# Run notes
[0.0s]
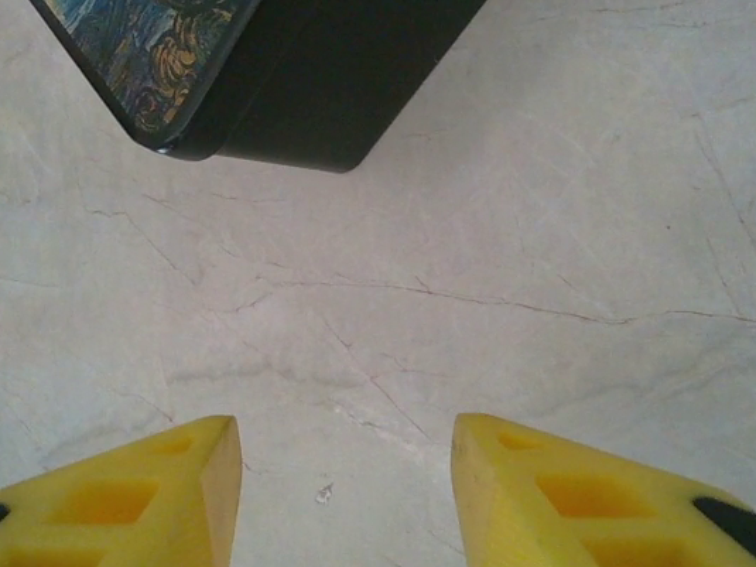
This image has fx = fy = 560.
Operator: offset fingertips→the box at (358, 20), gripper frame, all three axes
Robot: 0.4 cm right / 5.9 cm up / 8.3 cm forward.
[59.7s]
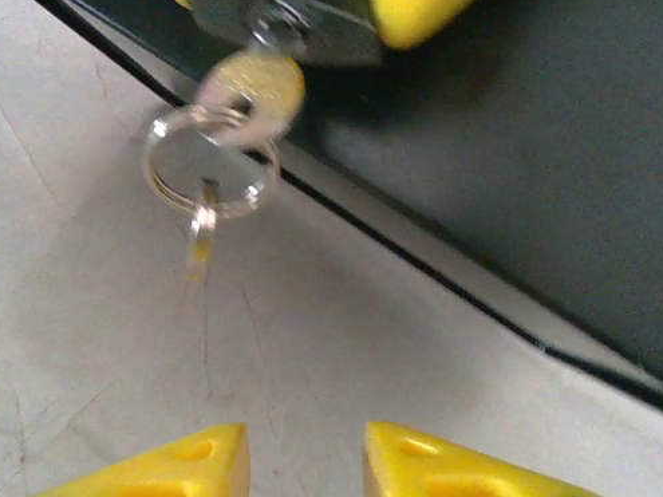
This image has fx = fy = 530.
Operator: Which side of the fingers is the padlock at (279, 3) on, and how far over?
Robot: 0.4 cm left.
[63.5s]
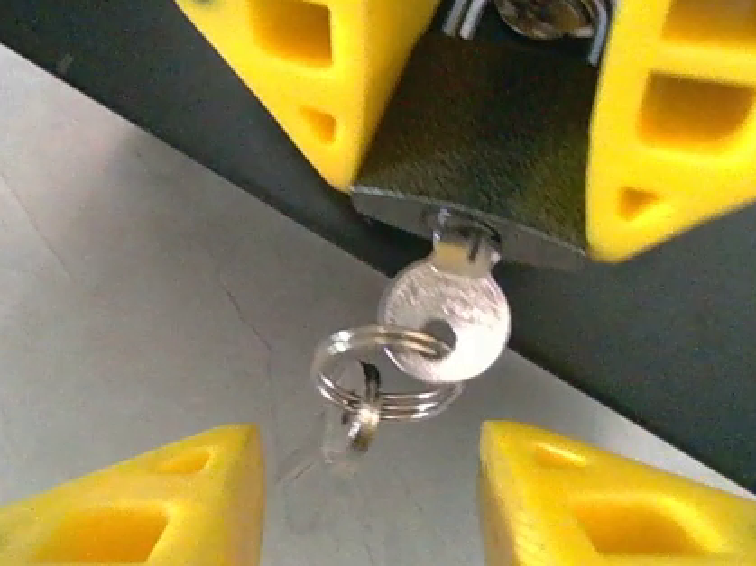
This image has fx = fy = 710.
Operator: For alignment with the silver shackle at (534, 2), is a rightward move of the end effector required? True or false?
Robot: True.
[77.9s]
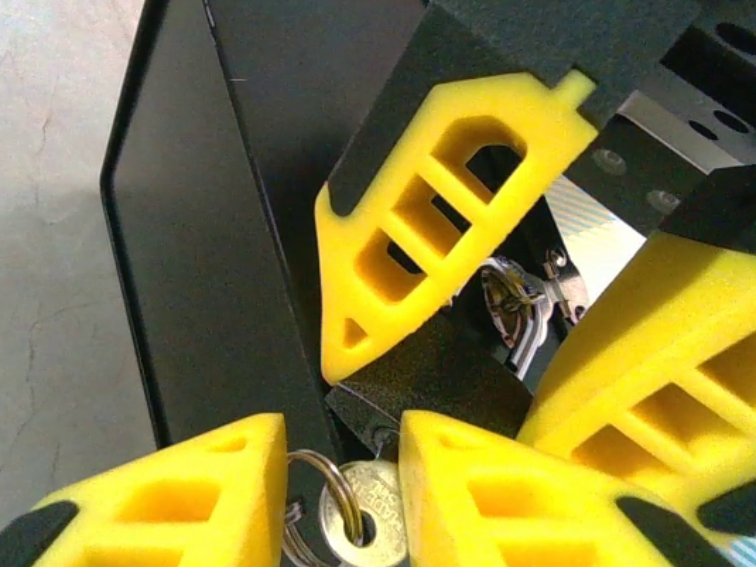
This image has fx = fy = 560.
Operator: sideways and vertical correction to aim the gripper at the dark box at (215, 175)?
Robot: 3.2 cm left / 2.4 cm up.
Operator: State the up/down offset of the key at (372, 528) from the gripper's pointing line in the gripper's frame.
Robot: 1.0 cm down.
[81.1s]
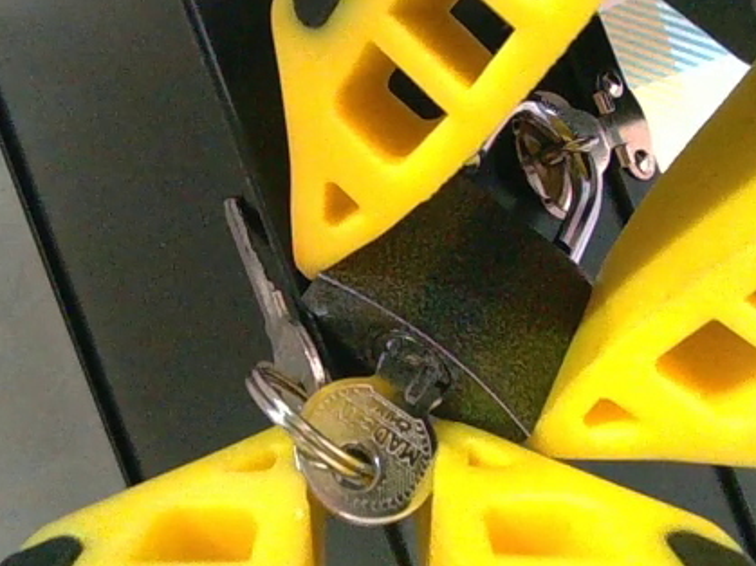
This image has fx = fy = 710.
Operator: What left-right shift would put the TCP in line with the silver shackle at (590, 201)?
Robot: 4.5 cm right.
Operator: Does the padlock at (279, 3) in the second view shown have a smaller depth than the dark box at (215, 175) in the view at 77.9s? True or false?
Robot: True.
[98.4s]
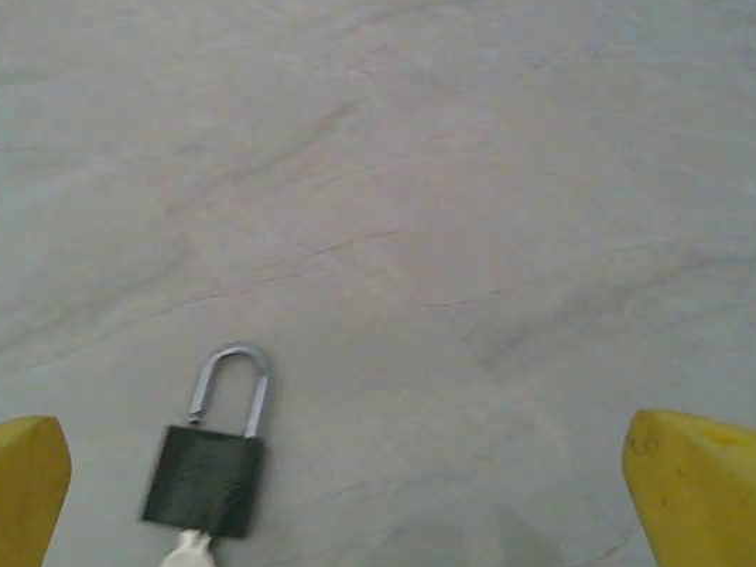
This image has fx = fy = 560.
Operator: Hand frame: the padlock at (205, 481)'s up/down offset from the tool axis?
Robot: 6.9 cm down.
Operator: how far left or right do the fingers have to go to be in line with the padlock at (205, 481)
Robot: 4.1 cm left.
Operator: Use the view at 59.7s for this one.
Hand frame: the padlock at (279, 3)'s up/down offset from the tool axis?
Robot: 7.1 cm up.
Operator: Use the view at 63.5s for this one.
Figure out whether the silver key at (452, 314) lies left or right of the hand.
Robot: Right.
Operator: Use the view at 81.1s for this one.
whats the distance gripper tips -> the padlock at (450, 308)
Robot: 2.4 cm.
